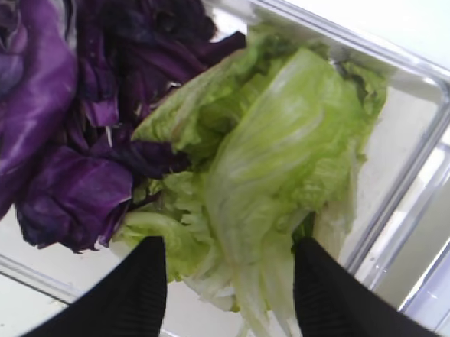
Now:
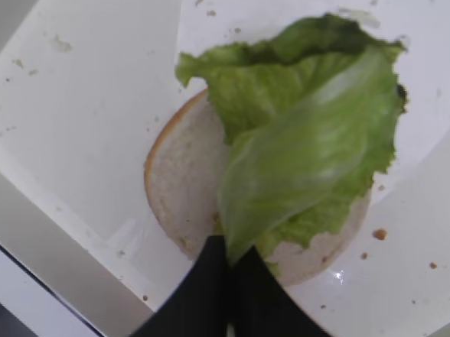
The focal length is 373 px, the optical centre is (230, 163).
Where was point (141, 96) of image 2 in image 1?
out of view
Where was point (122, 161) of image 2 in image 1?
out of view
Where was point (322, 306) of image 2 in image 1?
out of view
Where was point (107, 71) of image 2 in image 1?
out of view
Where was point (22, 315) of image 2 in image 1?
out of view
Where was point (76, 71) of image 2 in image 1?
out of view
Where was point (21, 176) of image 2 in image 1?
out of view
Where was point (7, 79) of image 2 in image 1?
out of view
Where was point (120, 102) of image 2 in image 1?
out of view
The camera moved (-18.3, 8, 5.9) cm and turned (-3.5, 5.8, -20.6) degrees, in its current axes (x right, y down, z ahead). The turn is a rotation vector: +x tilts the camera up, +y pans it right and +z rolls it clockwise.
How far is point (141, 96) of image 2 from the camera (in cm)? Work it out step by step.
Same point in image 1: out of view, so can't triangulate
Depth by eye: about 16.5 cm
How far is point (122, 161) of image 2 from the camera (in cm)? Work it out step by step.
Same point in image 1: out of view, so can't triangulate
Depth by eye: about 17.5 cm
